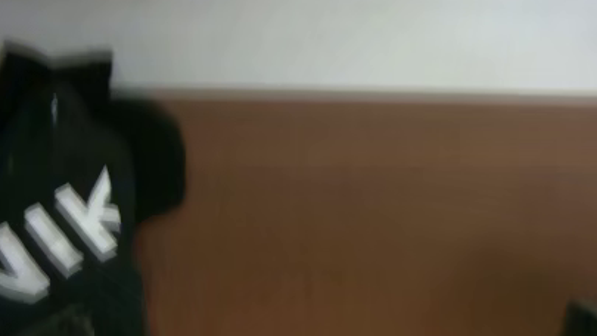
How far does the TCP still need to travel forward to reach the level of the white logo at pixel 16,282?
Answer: The white logo at pixel 16,282 is 0.222 m ahead.
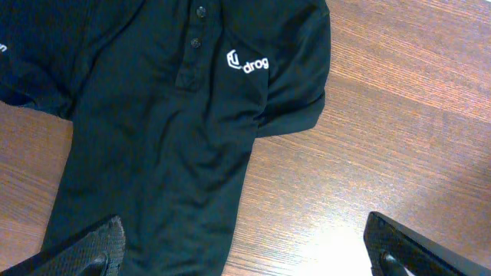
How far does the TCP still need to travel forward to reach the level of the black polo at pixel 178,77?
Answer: The black polo at pixel 178,77 is 0.207 m ahead.
